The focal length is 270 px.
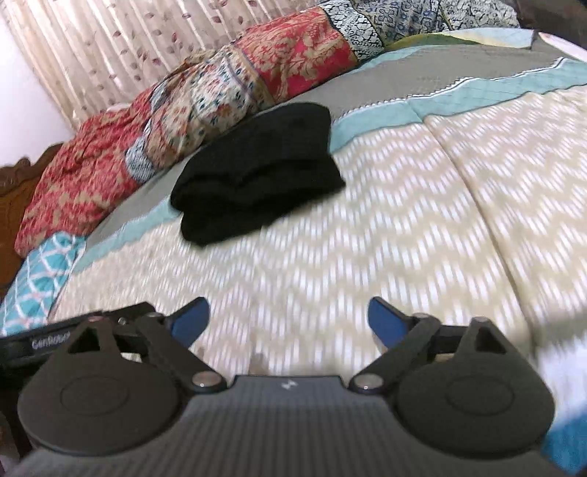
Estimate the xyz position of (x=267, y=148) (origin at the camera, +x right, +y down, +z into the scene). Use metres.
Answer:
(-0.022, -0.101, 0.304)

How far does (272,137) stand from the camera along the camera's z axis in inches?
12.27

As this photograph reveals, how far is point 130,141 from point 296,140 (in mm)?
805

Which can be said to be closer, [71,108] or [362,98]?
[362,98]

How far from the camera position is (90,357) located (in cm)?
5.3

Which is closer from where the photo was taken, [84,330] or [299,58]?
[84,330]

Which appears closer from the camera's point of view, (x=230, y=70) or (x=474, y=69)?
(x=474, y=69)

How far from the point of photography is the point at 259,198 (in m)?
0.301

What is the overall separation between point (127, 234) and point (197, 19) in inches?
40.34

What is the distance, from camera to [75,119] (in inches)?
44.96

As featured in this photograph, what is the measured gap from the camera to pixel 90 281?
0.484 metres

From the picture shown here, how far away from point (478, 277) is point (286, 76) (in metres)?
0.569

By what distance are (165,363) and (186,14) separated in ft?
4.470

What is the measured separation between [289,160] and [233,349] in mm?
196

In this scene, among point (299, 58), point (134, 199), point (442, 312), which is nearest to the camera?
point (442, 312)

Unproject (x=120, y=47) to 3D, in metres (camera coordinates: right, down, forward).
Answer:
(-0.817, -0.932, 0.923)

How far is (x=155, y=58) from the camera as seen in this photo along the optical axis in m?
0.997

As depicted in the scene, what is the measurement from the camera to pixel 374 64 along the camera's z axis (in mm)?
496

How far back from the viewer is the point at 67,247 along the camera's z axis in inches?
26.67

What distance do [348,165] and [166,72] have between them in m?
1.222

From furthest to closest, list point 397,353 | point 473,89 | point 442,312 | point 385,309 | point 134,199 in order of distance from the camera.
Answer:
point 134,199 > point 473,89 > point 442,312 > point 385,309 > point 397,353

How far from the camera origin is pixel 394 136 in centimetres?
28.4

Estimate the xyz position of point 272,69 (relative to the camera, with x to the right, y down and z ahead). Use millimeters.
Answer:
(-30, -372, 532)
